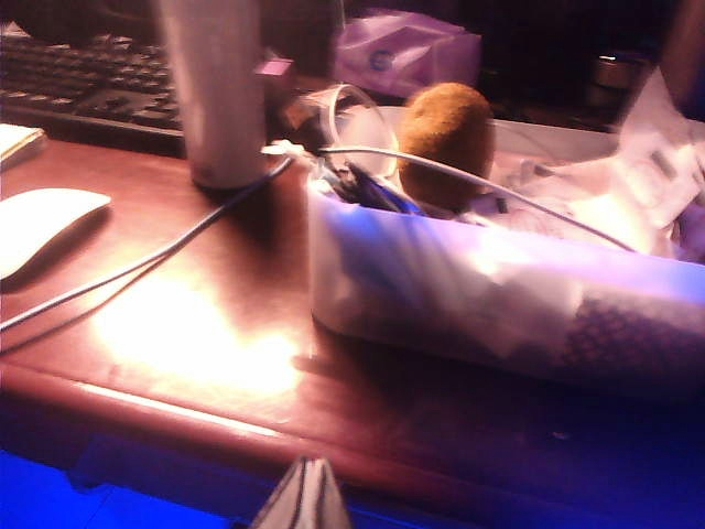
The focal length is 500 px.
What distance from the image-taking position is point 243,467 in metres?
0.226

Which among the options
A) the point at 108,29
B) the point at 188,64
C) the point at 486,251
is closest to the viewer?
the point at 486,251

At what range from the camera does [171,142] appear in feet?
1.506

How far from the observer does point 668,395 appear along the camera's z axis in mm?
251

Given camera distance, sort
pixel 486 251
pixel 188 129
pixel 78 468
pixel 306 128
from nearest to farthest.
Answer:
pixel 486 251 → pixel 78 468 → pixel 188 129 → pixel 306 128

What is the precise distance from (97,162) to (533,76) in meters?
0.536

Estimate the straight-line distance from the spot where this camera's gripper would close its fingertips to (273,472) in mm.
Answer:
143

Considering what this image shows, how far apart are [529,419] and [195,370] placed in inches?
6.65

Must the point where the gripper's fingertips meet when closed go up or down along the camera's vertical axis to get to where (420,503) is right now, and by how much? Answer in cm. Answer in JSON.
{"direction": "down", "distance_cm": 6.2}

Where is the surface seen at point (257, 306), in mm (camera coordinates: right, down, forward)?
(-63, 25, 301)

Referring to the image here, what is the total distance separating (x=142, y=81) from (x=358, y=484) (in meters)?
0.479

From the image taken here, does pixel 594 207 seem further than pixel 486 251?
Yes

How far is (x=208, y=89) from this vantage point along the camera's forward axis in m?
0.367

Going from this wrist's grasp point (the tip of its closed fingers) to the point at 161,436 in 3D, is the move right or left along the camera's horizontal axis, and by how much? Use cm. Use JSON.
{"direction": "left", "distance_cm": 8.4}

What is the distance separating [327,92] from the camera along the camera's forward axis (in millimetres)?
587

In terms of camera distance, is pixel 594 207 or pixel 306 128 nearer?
pixel 594 207

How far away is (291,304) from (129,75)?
1.259ft

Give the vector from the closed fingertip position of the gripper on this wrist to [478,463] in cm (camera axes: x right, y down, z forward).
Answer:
(6.1, 5.0, 12.9)

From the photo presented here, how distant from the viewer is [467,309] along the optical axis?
250 millimetres

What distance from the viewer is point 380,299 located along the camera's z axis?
0.260m

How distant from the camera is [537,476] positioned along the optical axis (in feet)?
0.722

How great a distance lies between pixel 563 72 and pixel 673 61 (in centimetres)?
12.9

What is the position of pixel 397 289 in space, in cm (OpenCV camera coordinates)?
(1.8, 1.2, 25.4)

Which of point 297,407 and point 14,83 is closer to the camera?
point 297,407

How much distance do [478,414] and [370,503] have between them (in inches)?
2.64

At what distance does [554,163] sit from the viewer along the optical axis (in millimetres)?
316

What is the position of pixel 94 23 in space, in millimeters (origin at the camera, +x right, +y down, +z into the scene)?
(-339, -307, 636)
